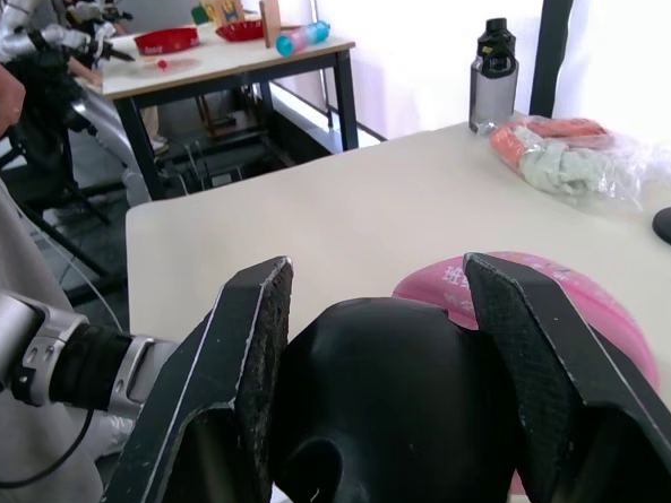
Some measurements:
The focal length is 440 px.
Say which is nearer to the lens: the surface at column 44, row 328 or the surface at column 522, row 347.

The surface at column 522, row 347.

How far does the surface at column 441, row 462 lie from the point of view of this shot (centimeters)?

6.3 cm.

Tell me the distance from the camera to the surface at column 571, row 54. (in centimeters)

88.3 cm.

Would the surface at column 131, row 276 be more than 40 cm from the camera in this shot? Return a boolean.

True

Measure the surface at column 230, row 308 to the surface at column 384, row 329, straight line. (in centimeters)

2.6 cm.

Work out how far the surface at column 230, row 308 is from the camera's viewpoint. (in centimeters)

7.1 cm.

